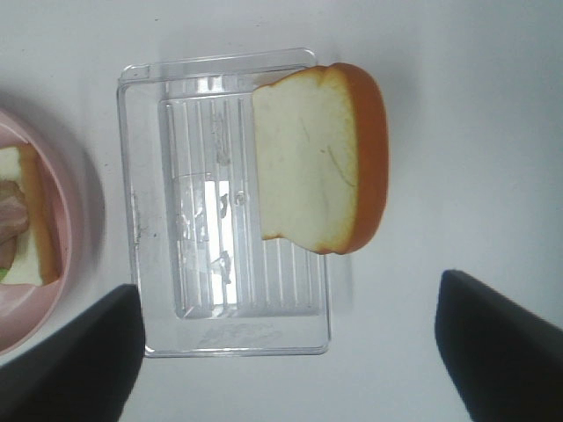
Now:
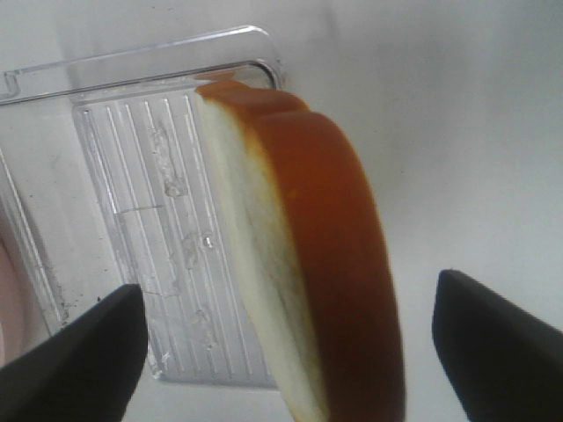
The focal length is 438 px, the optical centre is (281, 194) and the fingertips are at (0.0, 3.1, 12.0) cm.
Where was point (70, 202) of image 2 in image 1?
[140, 169]
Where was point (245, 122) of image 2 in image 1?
[323, 69]
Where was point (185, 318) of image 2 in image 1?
[210, 259]
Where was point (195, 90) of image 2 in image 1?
[253, 89]
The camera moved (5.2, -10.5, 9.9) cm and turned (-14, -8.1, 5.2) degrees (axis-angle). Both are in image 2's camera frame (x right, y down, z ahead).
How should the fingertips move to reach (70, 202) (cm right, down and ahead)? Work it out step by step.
In image 1: (140, 169)
Lens distortion: small
Without the rotation = (140, 169) rotated by (14, 8.1, -5.2) degrees = (195, 71)
Disparity in y = 71 - 202 = -131 px
Pixels from centre = 71 - 194 = -123 px
Depth = (focal length * move down - pixels from centre * move ahead) / disparity = (438 * (-10.5) - (-123) * 9.9) / (-131) = (-4599 - (-1217.7)) / (-131) = -3381.3 / (-131) = 25.8 cm
Right of the camera = (x - centre x) * depth / focal length = (70 - 281) * 25.8 / 438 = -12.4 cm
Down from the camera = (y - centre y) * depth / focal length = (202 - 194) * 25.8 / 438 = 0.5 cm
Offset = (right, down, depth) - fingertips = (-12.4, 0.5, 25.8) - (0.0, 3.1, 12.0) = (-12.4, -2.6, 13.8) cm
If I closed now, would that point be between the fingertips? no
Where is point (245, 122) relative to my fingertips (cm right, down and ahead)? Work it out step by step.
In image 1: (323, 69)
Lens distortion: small
Without the rotation = (323, 69) rotated by (14, 8.1, -5.2) degrees = (377, -70)
Disparity in y = -70 - 122 = -192 px
Pixels from centre = -70 - 194 = -264 px
Depth = (focal length * move down - pixels from centre * move ahead) / disparity = (438 * (-10.5) - (-264) * 9.9) / (-192) = (-4599 - (-2613.6)) / (-192) = -1985.4 / (-192) = 10.3 cm
Right of the camera = (x - centre x) * depth / focal length = (245 - 281) * 10.3 / 438 = -0.8 cm
Down from the camera = (y - centre y) * depth / focal length = (122 - 194) * 10.3 / 438 = -1.7 cm
Offset = (right, down, depth) - fingertips = (-0.8, -1.7, 10.3) - (0.0, 3.1, 12.0) = (-0.8, -4.8, -1.7) cm
If I closed now, would that point be between the fingertips? no
